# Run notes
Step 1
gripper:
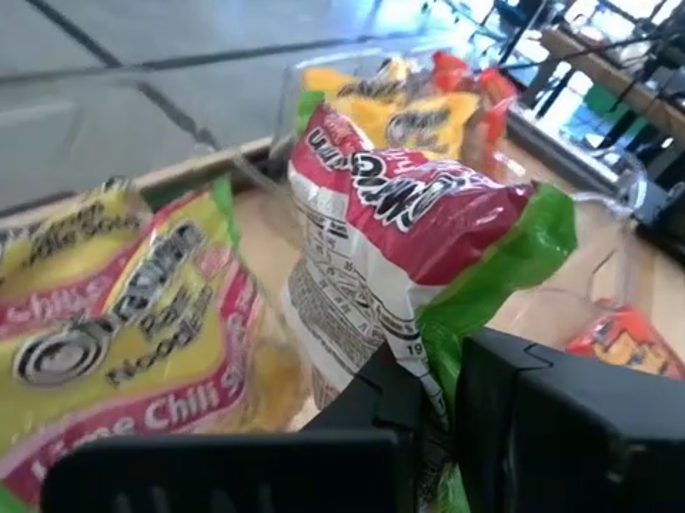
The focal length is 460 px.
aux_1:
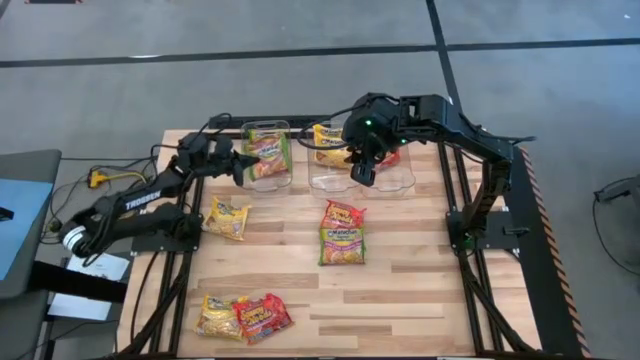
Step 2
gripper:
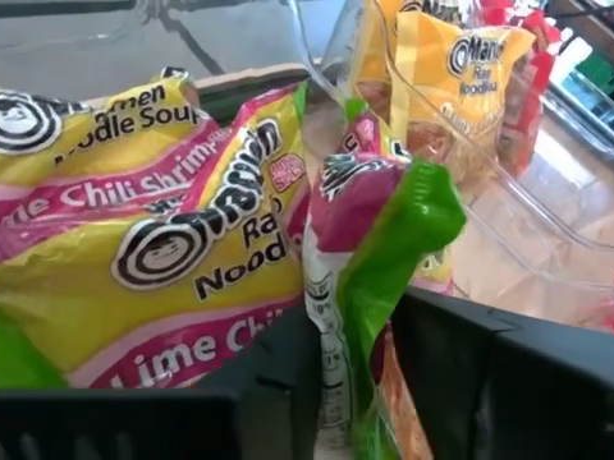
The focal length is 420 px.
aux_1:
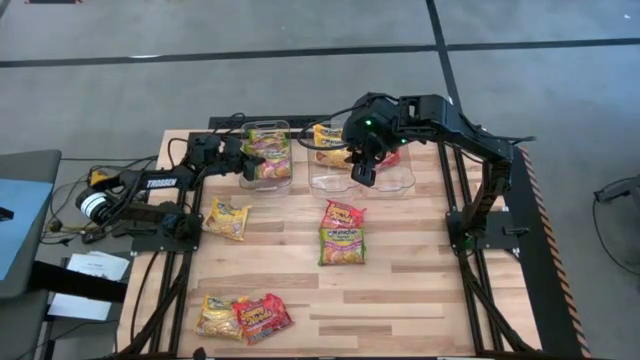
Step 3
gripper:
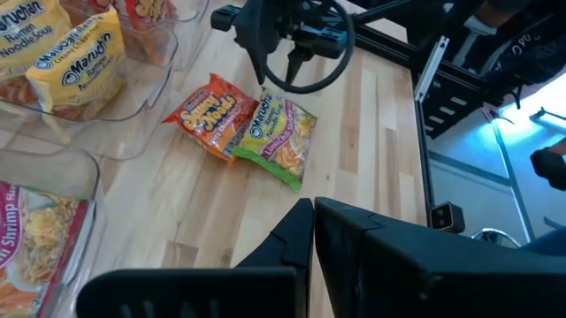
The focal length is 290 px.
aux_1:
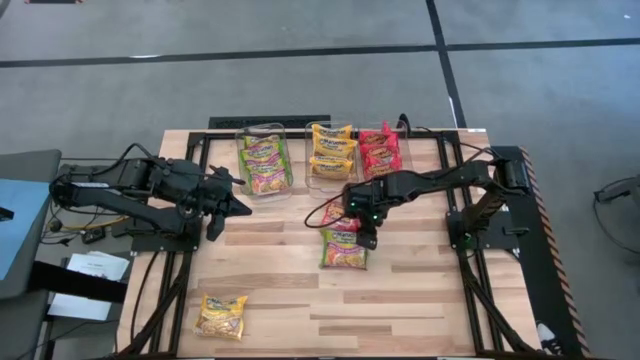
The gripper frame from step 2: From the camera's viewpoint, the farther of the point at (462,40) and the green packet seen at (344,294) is the point at (462,40).
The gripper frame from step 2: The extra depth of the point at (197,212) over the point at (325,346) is 2.3 centimeters.
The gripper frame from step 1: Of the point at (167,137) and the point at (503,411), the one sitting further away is the point at (167,137).
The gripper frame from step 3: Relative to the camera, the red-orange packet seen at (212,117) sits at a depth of 42.0 centimeters.
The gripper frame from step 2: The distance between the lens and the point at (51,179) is 13.0 centimeters.
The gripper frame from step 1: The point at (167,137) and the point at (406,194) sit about 177.1 centimeters from each other.
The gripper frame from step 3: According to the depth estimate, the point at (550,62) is 65.9 centimeters from the camera.
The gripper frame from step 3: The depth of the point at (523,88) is 74.7 centimeters.
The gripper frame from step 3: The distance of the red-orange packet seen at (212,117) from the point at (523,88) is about 81.5 centimeters.
